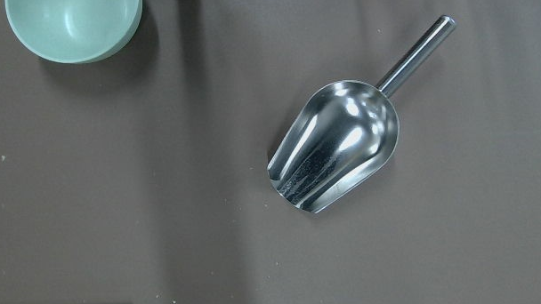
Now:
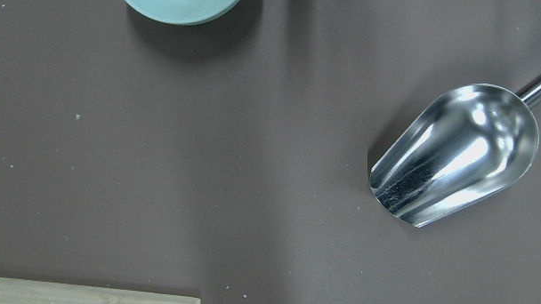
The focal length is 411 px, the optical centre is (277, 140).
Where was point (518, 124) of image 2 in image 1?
[384, 111]
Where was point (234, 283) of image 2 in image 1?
[163, 291]
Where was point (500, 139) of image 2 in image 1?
[373, 125]
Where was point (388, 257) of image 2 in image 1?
[298, 245]
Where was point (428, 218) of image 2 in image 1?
[324, 204]
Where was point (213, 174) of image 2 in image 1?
[132, 193]
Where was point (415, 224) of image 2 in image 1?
[315, 211]
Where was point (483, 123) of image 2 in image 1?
[356, 113]
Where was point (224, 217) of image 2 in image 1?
[147, 231]
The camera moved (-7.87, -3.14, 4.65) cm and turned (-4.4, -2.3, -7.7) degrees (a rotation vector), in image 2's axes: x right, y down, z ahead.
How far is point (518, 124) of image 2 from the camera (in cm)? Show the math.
In image 1: (384, 111)
Lens distortion: small
Corrected for the turn = (384, 111) rotated by (4.4, 2.3, 7.7) degrees = (408, 95)
Parallax in x = 408 - 518 = -110 px
Pixels from centre = 408 - 277 = 131 px
Depth = (focal length * move right - pixels from centre * move ahead) / parallax = (411 * (-7.87) - 131 * 4.65) / (-110) = (-3234.57 - 609.15) / (-110) = -3843.72 / (-110) = 34.9 cm
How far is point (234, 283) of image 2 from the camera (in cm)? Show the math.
In image 1: (163, 291)
Lens distortion: small
Corrected for the turn = (163, 291) rotated by (4.4, 2.3, 7.7) degrees = (167, 240)
Parallax in x = 167 - 234 = -67 px
Pixels from centre = 167 - 277 = -110 px
Depth = (focal length * move right - pixels from centre * move ahead) / parallax = (411 * (-7.87) - (-110) * 4.65) / (-67) = (-3234.57 - (-511.5)) / (-67) = -2723.07 / (-67) = 40.6 cm
